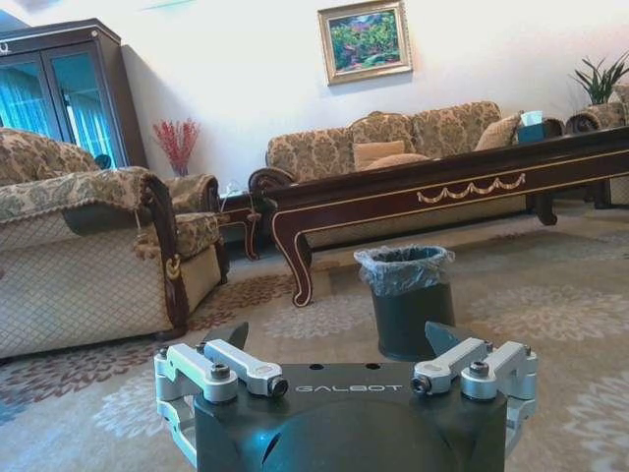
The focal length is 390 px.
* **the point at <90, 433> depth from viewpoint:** 0.943 metres
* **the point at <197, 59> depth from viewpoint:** 3.532 metres
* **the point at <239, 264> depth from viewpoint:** 2.950 metres
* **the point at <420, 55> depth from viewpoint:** 3.576 metres
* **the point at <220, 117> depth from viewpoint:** 3.603 metres
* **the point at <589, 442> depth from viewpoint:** 0.640 metres
